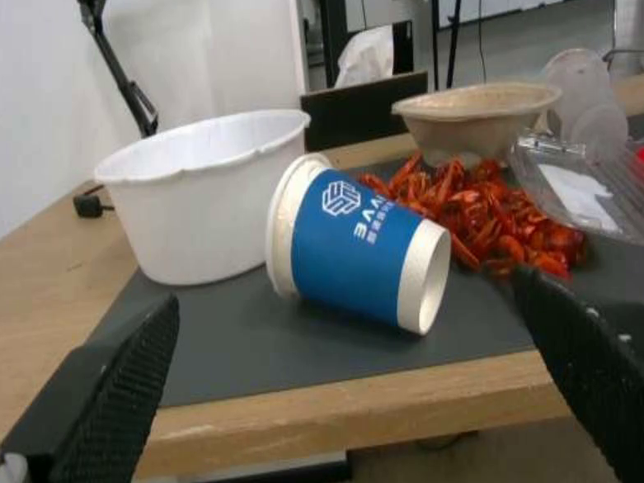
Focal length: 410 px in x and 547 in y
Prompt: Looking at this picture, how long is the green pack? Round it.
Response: I can't answer that: there isn't a green pack in the photo.

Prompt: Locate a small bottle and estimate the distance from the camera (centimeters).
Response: I don't see any small bottle in this image.

